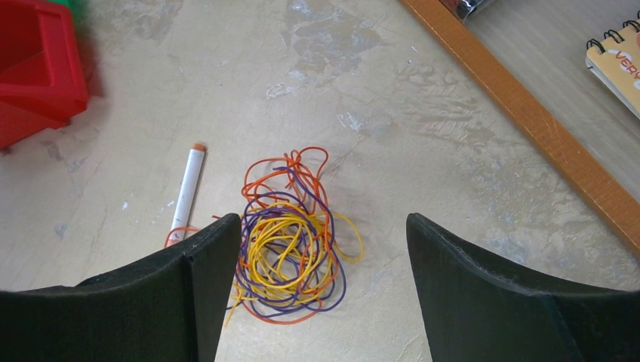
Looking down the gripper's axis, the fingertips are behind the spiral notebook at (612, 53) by 0.12 m.
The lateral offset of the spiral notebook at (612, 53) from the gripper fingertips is 0.19 m right.
